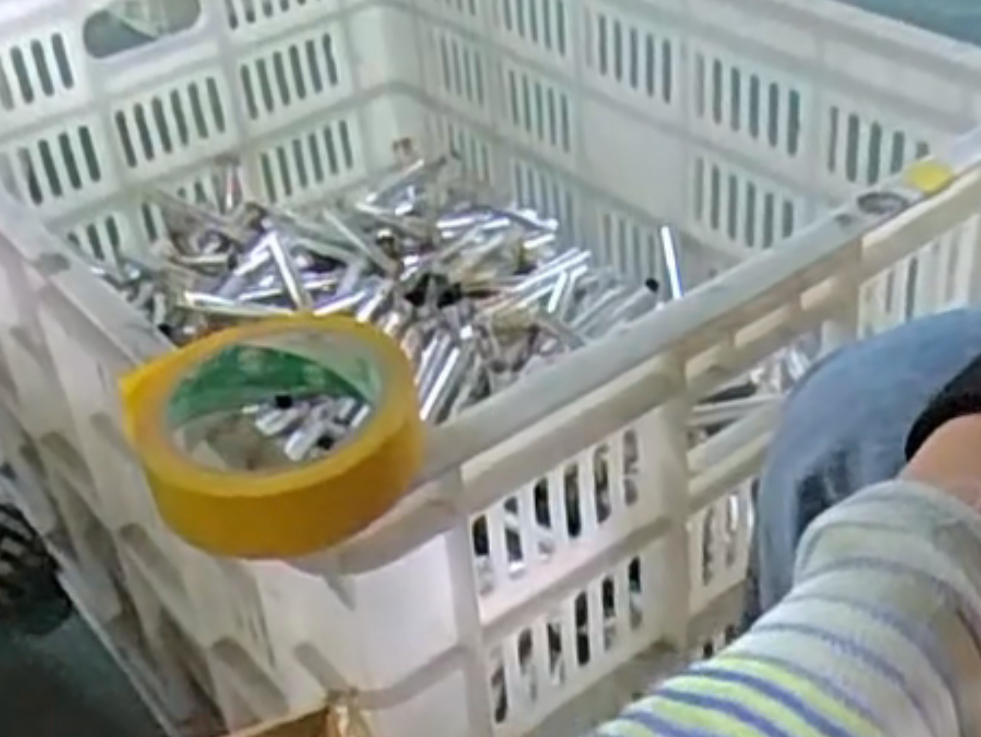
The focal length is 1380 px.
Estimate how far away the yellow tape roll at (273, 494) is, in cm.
51.2
